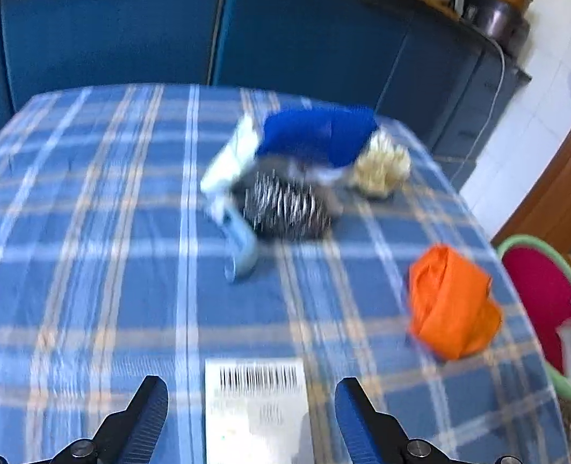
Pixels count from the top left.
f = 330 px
Tell me how far it is between the cloth seen at 46,278 and the white pill box seen at 258,451.
Answer:
Looks like 167 mm.
What depth does the camera see the cloth seen at 46,278 at?
Answer:
About 172 mm from the camera.
Looking at this photo, what's the depth of the white pill box seen at 258,451?
Answer:
It's about 121 mm away.
Q: distance between the point at 42,445 and the point at 126,386?
Answer:
Estimated: 58 mm.
Out of the point at 483,262 and the point at 448,328, which one is the farther away?
Answer:
That's the point at 483,262.
distance camera the point at 42,445
Answer:
About 104 mm.
